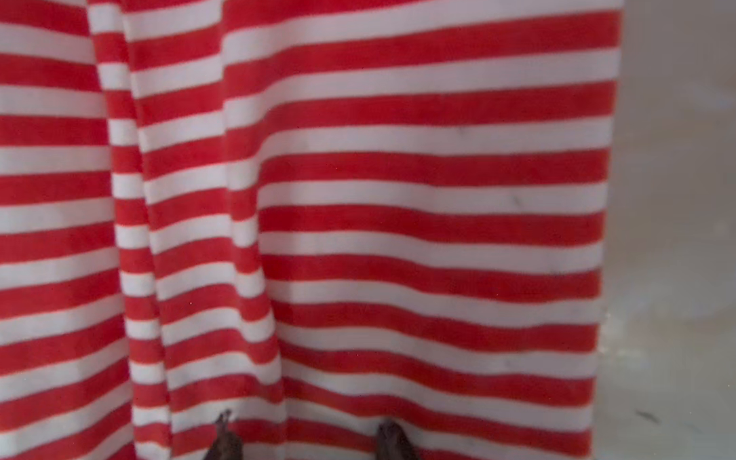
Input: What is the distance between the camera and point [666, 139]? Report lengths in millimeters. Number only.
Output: 79
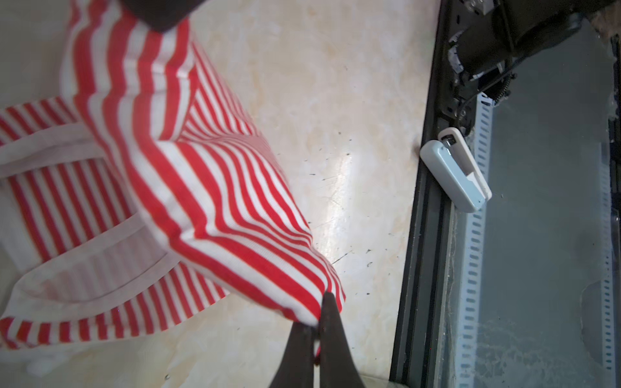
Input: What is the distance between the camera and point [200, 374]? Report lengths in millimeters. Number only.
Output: 191
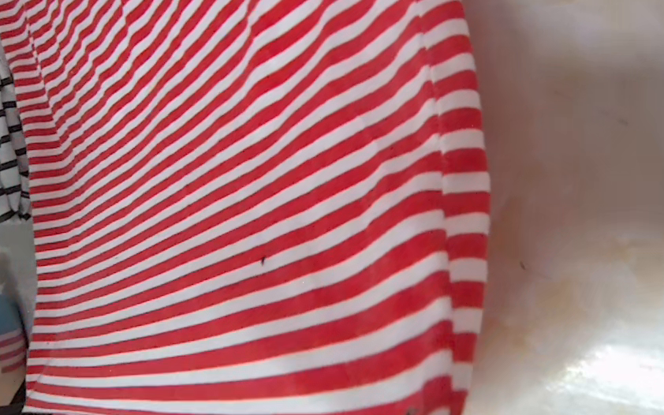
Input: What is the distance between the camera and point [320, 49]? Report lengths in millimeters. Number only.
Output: 167
